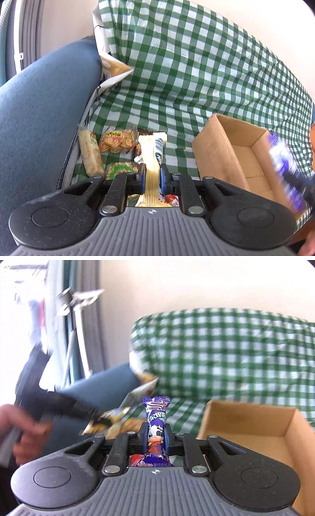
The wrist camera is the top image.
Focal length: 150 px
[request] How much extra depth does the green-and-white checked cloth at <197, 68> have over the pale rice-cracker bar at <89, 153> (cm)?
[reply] About 24.2 cm.
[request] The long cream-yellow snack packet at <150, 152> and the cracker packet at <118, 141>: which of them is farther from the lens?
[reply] Looks like the cracker packet.
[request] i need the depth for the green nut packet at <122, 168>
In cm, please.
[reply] It's 28.8 cm away.
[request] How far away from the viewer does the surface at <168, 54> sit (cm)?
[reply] 45.0 cm from the camera.
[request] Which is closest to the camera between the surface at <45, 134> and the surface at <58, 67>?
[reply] The surface at <45, 134> is nearer the lens.
